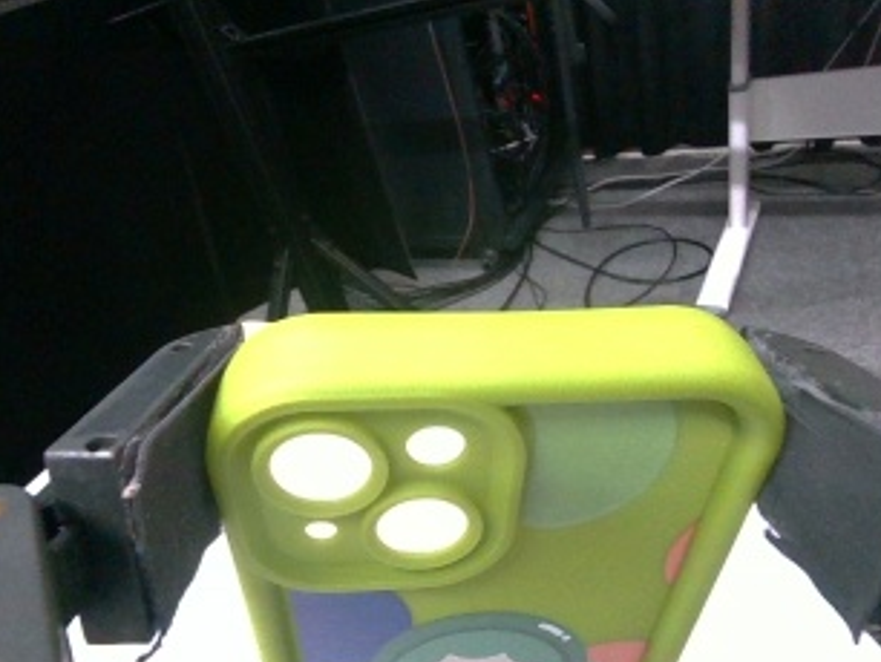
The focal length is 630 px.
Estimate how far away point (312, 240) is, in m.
1.616
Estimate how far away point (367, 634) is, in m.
0.095
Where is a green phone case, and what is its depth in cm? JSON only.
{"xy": [488, 470], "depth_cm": 7.9}
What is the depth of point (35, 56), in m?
1.094
